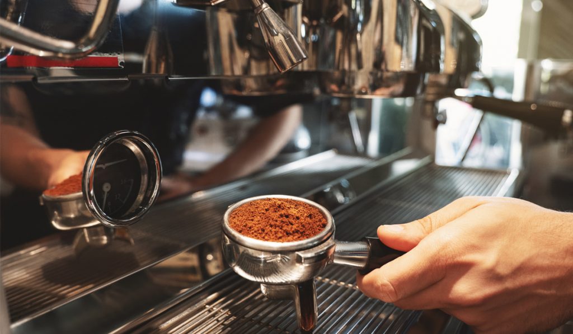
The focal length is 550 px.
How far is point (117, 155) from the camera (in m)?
0.373
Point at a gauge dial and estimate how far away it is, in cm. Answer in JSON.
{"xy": [121, 179], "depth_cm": 37.3}
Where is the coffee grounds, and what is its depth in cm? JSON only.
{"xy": [277, 220], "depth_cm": 31.3}
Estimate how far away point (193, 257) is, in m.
0.394
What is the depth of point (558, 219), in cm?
36.0
